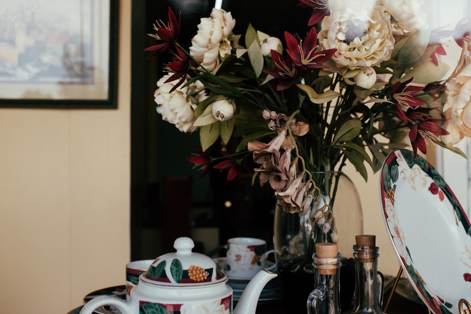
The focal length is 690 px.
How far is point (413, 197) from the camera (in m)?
1.273
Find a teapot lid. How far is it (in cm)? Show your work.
Pixel: (183, 268)
Opposite edges: (140, 276), (218, 267)
Size in pixels = √((218 - 140)² + (276 - 267)²) = 79 px
True size ≈ 11.5 cm
Distance from the camera = focal length · true size / size in pixels = 690 · 11.5 / 79 = 100.4 cm
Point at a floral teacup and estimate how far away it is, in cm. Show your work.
Pixel: (246, 257)
Opposite edges: (225, 269), (266, 245)
Size in pixels = √((266 - 225)² + (269 - 245)²) = 48 px
True size ≈ 9.7 cm
Distance from the camera = focal length · true size / size in pixels = 690 · 9.7 / 48 = 139.4 cm
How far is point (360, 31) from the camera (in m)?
1.113
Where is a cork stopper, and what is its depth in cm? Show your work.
Pixel: (327, 254)
Opposite edges: (326, 242), (327, 274)
Size in pixels = √((327 - 326)² + (274 - 242)²) = 32 px
True size ≈ 4.8 cm
Distance from the camera = focal length · true size / size in pixels = 690 · 4.8 / 32 = 103.5 cm
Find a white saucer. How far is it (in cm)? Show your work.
Pixel: (224, 264)
Opposite edges: (219, 267), (275, 270)
Size in pixels = √((275 - 219)² + (270 - 267)²) = 56 px
True size ≈ 12.6 cm
Distance from the camera = focal length · true size / size in pixels = 690 · 12.6 / 56 = 155.2 cm
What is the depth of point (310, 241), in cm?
123.3
